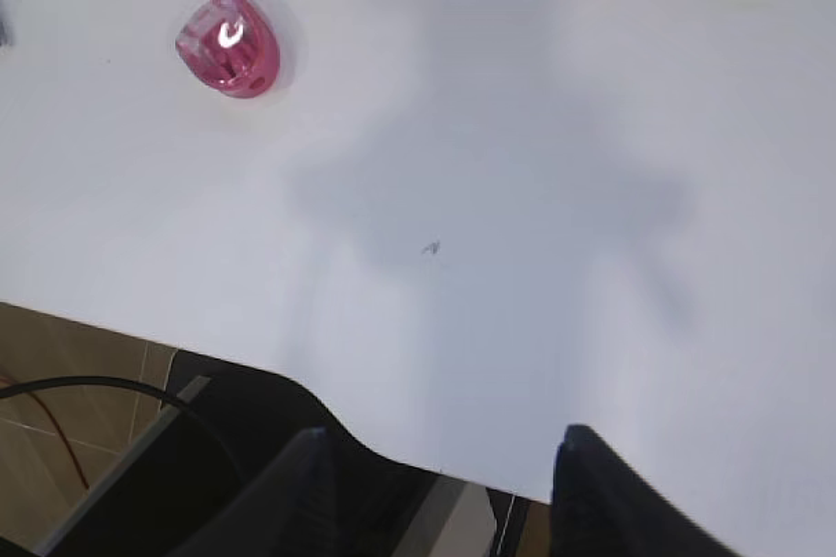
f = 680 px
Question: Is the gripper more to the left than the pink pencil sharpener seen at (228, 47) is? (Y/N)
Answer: N

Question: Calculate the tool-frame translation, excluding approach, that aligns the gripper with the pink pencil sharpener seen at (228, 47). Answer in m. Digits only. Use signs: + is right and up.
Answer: (-0.083, 0.053)

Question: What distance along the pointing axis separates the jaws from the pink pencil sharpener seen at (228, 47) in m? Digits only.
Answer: 0.207

